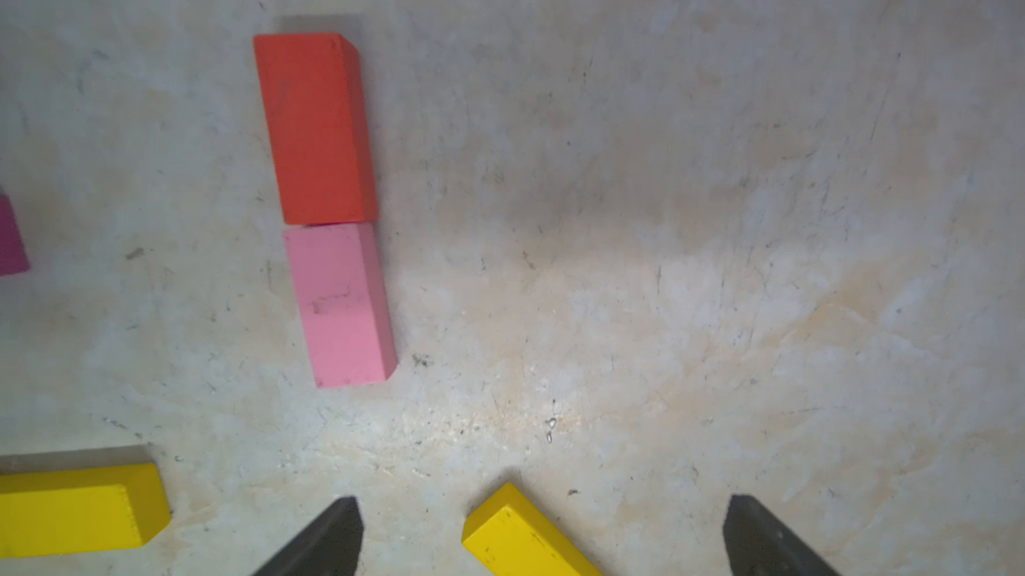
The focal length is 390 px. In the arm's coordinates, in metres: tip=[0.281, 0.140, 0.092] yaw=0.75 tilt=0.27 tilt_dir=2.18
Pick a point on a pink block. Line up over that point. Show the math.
Pink block: pixel (338, 305)
Where the gripper would land: (543, 363)
Error right in the image ≈ -0.077 m
Error up in the image ≈ 0.030 m
Image right, in the arm's axes = (cos(yaw), sin(yaw)) = (cos(0.75), sin(0.75)) = (0.732, 0.682)
Image up, in the arm's axes = (-sin(yaw), cos(yaw)) = (-0.682, 0.732)
Move = error right × image right + error up × image up = -0.077 × (0.732, 0.682) + 0.030 × (-0.682, 0.732) = (-0.077, -0.031) m
Goal = tip + move = (0.281, 0.140) + (-0.077, -0.031) = (0.204, 0.109) m
Distance to move = √((-0.077)² + (-0.031)²) = 0.083 m
Lined up before moving (within 0.02 m)? 0.083 ≥ 0.02, so no
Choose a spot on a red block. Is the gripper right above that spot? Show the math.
Red block: pixel (315, 128)
Where the gripper would land: (543, 363)
Error right in the image ≈ -0.080 m
Error up in the image ≈ 0.089 m
Image right, in the arm's axes = (cos(yaw), sin(yaw)) = (cos(0.75), sin(0.75)) = (0.732, 0.682)
Image up, in the arm's axes = (-sin(yaw), cos(yaw)) = (-0.682, 0.732)
Move = error right × image right + error up × image up = -0.080 × (0.732, 0.682) + 0.089 × (-0.682, 0.732) = (-0.119, 0.011) m
Goal = tip + move = (0.281, 0.140) + (-0.119, 0.011) = (0.162, 0.151) m
Distance to move = √((-0.119)² + 0.011²) = 0.120 m
Lined up (within 0.02 m)? 0.120 ≥ 0.02, so no
